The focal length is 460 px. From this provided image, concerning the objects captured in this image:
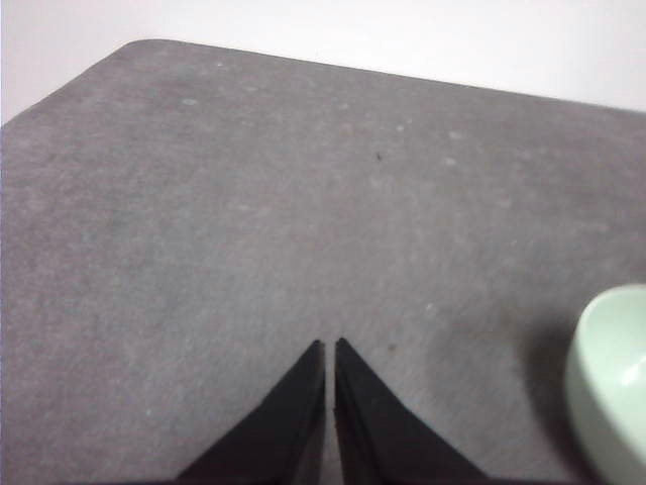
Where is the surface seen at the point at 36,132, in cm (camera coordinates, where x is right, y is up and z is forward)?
(-26.3, 9.9, 41.3)

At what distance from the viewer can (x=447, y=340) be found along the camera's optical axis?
0.919 feet

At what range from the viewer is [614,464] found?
0.194m

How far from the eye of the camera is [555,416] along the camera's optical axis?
24.8 cm

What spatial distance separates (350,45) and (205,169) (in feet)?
1.225

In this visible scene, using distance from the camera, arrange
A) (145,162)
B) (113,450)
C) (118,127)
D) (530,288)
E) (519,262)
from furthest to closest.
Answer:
(118,127) → (145,162) → (519,262) → (530,288) → (113,450)

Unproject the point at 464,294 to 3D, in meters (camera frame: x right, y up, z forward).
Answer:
(0.092, -0.035, 0.316)

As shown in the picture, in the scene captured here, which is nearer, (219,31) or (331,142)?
(331,142)

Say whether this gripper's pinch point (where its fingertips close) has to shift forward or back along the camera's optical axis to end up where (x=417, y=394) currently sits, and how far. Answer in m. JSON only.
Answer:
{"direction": "forward", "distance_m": 0.123}

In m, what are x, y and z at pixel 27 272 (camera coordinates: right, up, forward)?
(-0.182, -0.018, 0.277)

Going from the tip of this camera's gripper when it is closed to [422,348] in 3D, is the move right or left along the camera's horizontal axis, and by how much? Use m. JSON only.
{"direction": "right", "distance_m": 0.053}

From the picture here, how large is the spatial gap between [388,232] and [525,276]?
0.106 m

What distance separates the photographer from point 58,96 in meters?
0.479

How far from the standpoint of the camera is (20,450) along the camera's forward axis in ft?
0.642

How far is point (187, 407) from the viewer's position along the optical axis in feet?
0.729

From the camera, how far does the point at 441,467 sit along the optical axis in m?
0.069

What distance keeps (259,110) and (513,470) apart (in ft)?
1.408

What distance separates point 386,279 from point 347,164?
16.6 cm

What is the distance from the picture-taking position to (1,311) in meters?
0.251

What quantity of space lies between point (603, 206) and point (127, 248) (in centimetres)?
42.5

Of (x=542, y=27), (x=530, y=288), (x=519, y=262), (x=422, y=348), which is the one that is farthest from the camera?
(x=542, y=27)

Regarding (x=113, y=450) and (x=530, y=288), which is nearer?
(x=113, y=450)

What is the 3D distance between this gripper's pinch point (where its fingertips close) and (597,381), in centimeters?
14.1

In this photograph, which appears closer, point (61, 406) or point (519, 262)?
point (61, 406)

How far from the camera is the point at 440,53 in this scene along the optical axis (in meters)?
0.672

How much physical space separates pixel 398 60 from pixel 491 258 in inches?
16.94

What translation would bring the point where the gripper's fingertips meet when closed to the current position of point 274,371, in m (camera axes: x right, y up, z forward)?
(-0.031, -0.039, 0.122)
